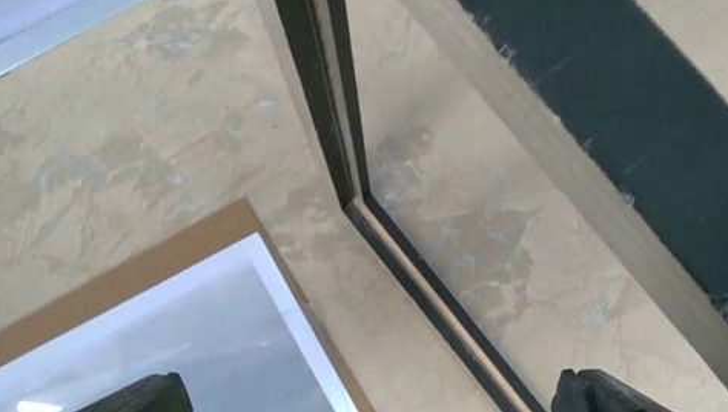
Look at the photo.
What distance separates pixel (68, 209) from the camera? About 0.425 m.
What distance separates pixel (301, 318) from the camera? About 0.405 m.
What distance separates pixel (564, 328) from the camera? About 0.407 m.
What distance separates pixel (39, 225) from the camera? About 0.421 m.
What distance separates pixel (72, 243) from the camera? About 0.418 m.
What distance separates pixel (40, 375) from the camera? About 0.392 m.
